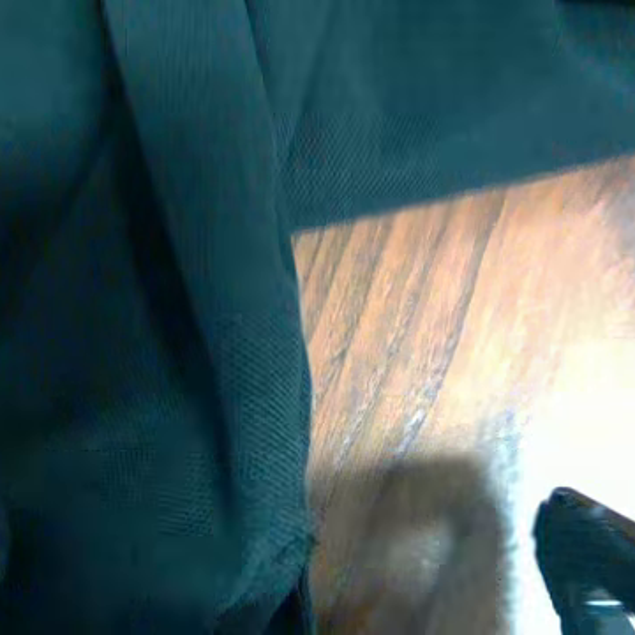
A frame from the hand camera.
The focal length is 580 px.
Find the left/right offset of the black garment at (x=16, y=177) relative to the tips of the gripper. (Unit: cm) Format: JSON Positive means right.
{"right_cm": -5.0}
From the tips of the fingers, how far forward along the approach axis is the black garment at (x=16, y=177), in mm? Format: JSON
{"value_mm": 43}
